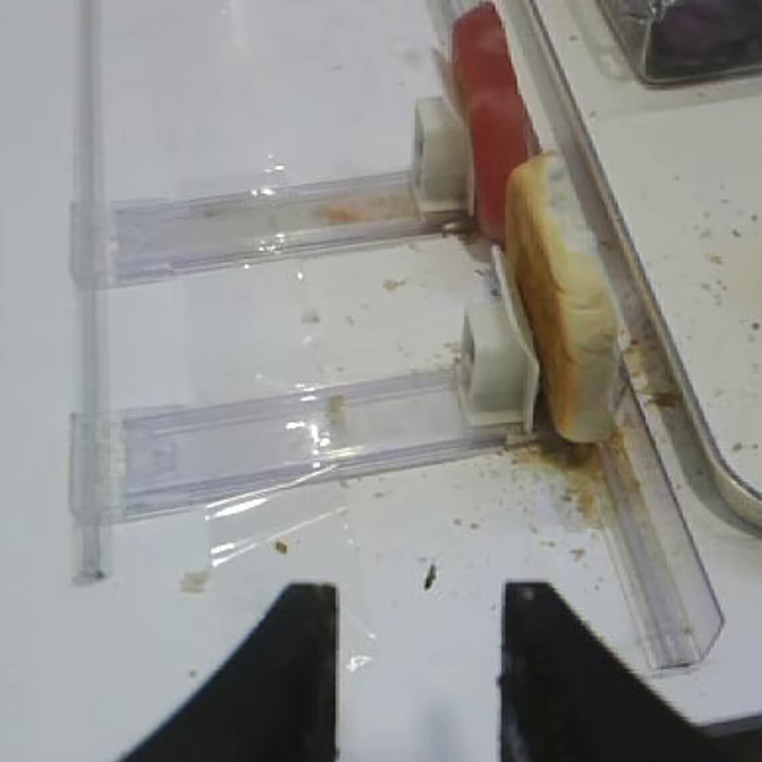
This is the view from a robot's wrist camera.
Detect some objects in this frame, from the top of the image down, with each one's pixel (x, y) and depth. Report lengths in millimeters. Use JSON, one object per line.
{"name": "red tomato slice", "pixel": [480, 56], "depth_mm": 329}
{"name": "red tomato slice", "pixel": [498, 125], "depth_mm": 322}
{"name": "white plastic block", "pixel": [441, 156], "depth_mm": 358}
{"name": "bread slice", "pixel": [555, 263], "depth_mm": 262}
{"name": "clear plastic container", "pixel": [289, 293], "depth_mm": 364}
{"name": "white plastic block", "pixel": [498, 374], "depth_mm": 302}

